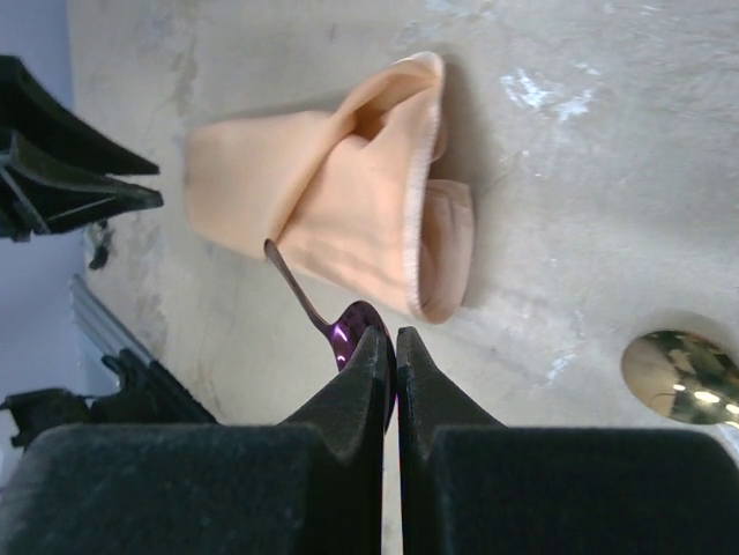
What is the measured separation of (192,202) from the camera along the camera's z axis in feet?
1.376

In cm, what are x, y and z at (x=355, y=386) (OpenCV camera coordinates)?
(-0.3, 2.1, 9.6)

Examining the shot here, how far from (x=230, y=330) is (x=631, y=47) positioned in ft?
1.250

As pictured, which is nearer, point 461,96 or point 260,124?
point 461,96

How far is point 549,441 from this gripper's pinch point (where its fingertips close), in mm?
117

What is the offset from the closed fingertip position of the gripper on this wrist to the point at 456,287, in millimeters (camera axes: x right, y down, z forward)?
(41, -12, 120)

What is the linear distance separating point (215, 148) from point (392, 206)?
19.5 cm

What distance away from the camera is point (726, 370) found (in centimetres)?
18.0

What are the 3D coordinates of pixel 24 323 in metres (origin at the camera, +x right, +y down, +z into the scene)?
(-0.495, 0.066, 0.742)

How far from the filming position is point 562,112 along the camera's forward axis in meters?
0.218

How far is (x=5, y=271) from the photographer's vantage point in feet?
2.301

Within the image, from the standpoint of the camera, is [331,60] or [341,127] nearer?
[341,127]

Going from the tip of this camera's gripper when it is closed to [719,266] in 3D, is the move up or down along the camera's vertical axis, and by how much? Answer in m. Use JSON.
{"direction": "up", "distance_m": 0.022}

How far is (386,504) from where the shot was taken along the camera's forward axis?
3.03 inches

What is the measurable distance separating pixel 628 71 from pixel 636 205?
54 mm

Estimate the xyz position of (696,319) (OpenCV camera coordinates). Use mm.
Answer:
(132, 17, 194)

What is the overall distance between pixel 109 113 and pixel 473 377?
0.512m

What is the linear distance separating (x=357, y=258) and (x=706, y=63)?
18.5 cm

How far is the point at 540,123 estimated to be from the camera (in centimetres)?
22.7

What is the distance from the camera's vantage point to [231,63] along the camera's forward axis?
0.390 meters

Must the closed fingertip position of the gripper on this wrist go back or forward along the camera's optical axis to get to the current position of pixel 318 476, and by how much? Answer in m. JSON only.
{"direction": "back", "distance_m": 0.112}

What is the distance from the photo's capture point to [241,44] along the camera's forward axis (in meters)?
0.376

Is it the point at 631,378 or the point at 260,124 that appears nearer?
the point at 631,378

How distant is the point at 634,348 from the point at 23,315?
80.7 centimetres

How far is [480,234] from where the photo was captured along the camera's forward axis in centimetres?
25.9

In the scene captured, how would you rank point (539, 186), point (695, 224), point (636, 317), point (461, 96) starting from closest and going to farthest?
point (695, 224) → point (636, 317) → point (539, 186) → point (461, 96)

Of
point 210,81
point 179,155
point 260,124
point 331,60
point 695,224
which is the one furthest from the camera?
point 179,155
